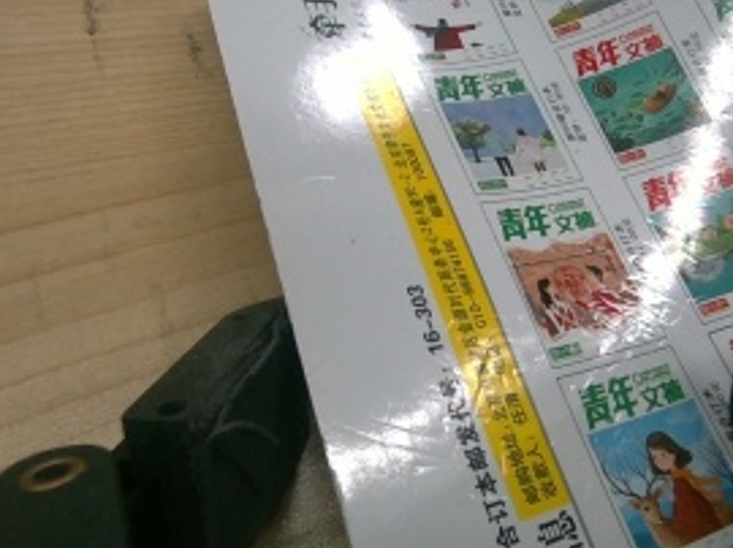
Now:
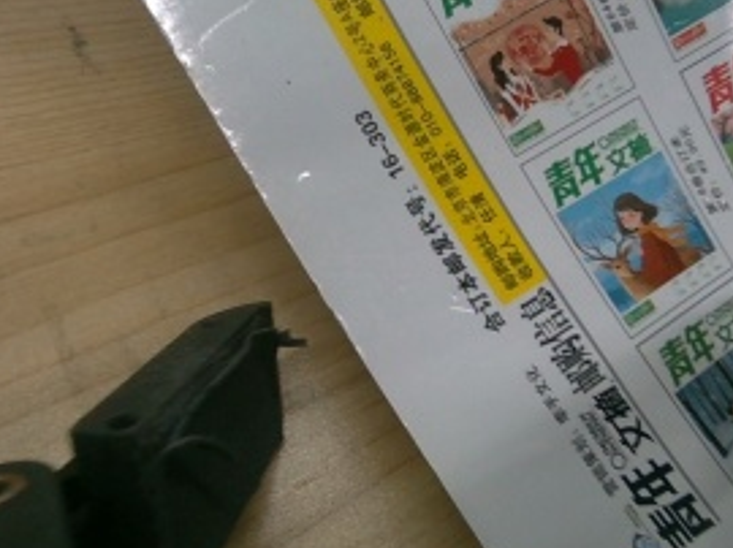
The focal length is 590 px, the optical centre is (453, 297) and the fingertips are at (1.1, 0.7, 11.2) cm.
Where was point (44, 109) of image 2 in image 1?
[162, 107]
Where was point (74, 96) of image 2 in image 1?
[188, 96]
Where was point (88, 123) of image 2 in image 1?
[198, 121]
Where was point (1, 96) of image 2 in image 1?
[126, 93]
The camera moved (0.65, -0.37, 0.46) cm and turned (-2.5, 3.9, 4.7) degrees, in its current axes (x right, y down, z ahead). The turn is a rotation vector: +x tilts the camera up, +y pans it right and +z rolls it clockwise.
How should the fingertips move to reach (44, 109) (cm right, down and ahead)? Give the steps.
In image 1: (162, 107)
Lens distortion: small
Corrected for the turn = (162, 107) rotated by (2.5, -3.9, -4.7) degrees = (89, 98)
Parallax in x = 89 - 44 = 45 px
Pixels from centre = 89 - 453 = -364 px
Depth = (focal length × move right - pixels from centre × move ahead) / parallax = (590 × 0.65 - (-364) × 0.46) / 45 = (383.5 - (-167.44)) / 45 = 550.94 / 45 = 12.2 cm
Right of the camera = (x - centre x) × depth / focal length = (44 - 453) × 12.2 / 590 = -8.5 cm
Down from the camera = (y - centre y) × depth / focal length = (109 - 297) × 12.2 / 590 = -3.9 cm
Offset = (right, down, depth) - fingertips = (-8.5, -3.9, 12.2) - (1.1, 0.7, 11.2) = (-9.6, -4.6, 1.0) cm
Would closing now pinch that exact spot? no
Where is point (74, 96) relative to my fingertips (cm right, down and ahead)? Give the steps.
In image 1: (188, 96)
Lens distortion: small
Corrected for the turn = (188, 96) rotated by (2.5, -3.9, -4.7) degrees = (116, 85)
Parallax in x = 116 - 74 = 42 px
Pixels from centre = 116 - 453 = -337 px
Depth = (focal length × move right - pixels from centre × move ahead) / parallax = (590 × 0.65 - (-337) × 0.46) / 42 = (383.5 - (-155.02)) / 42 = 538.52 / 42 = 12.8 cm
Right of the camera = (x - centre x) × depth / focal length = (74 - 453) × 12.8 / 590 = -8.2 cm
Down from the camera = (y - centre y) × depth / focal length = (96 - 297) × 12.8 / 590 = -4.4 cm
Offset = (right, down, depth) - fingertips = (-8.2, -4.4, 12.8) - (1.1, 0.7, 11.2) = (-9.3, -5.1, 1.6) cm
Would closing now pinch that exact spot? no
